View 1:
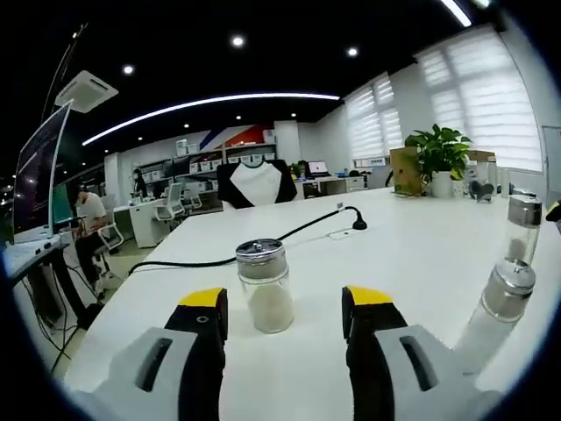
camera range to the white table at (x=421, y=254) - 9.8 inches
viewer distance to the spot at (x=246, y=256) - 5.6 inches
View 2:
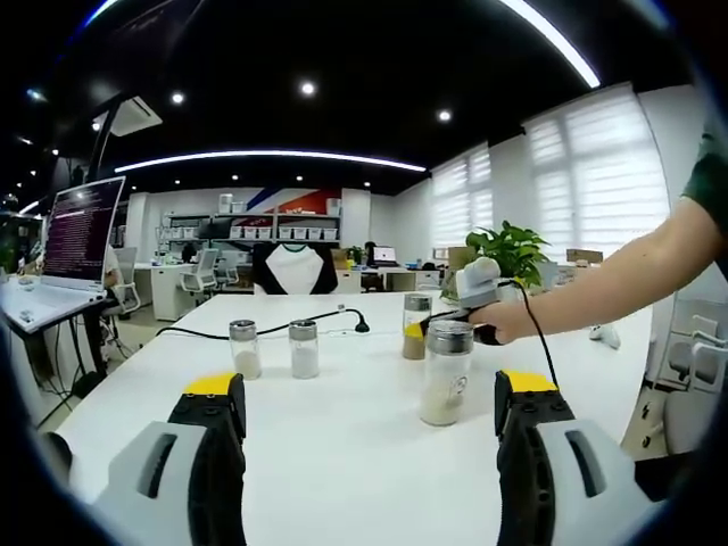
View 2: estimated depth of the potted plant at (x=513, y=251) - 31.4 inches
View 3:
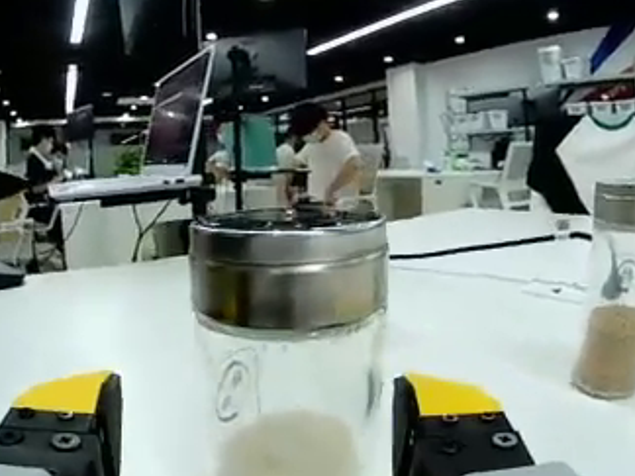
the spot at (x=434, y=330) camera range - 12.7 inches
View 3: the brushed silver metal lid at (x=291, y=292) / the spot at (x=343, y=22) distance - 208.0 inches
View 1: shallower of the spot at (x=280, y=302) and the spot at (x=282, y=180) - the spot at (x=280, y=302)
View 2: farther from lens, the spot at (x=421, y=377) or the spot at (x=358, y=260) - the spot at (x=358, y=260)
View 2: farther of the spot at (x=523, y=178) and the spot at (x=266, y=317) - the spot at (x=523, y=178)
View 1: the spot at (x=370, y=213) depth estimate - 21.9 inches
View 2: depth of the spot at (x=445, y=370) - 8.9 inches
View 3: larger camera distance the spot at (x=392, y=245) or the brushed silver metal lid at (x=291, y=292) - the spot at (x=392, y=245)
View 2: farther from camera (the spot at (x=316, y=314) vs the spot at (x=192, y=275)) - the spot at (x=192, y=275)
